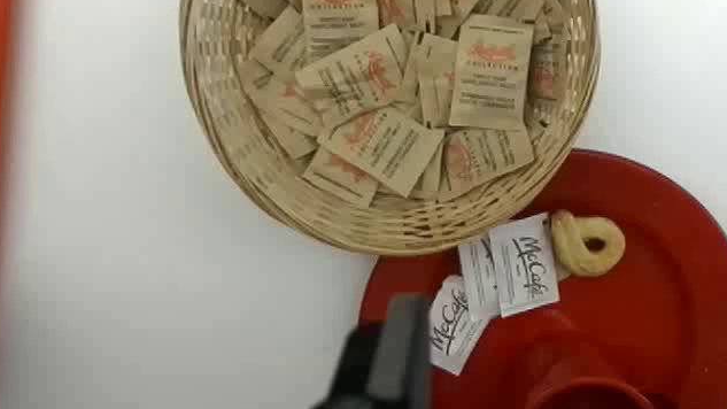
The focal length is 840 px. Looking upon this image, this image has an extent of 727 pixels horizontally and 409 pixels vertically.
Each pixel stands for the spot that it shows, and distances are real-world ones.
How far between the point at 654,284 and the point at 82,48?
369mm

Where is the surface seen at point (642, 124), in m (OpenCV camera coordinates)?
(0.172, -0.050, 0.502)

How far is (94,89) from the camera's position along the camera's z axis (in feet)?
1.722

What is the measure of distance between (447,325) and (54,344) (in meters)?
0.246

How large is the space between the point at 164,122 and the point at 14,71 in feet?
0.283

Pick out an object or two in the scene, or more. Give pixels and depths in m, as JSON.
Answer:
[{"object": "plate", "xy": [697, 283], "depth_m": 0.501}, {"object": "basket", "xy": [216, 115], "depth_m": 0.445}]

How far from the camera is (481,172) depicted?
1.481ft

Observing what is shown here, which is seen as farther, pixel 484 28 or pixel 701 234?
pixel 701 234

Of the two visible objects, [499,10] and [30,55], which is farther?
[30,55]

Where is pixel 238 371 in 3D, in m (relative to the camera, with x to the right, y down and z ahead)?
(-0.078, 0.108, 0.556)

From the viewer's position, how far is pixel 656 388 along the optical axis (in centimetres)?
52.3

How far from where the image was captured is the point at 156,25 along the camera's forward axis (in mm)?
514

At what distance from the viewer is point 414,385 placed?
12.8cm

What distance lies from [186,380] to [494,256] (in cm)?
21.7

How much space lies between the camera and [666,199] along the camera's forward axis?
49.3 centimetres

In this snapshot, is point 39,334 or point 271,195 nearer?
point 271,195

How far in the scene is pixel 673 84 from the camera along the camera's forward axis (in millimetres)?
496

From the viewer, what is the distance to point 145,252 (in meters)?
0.543
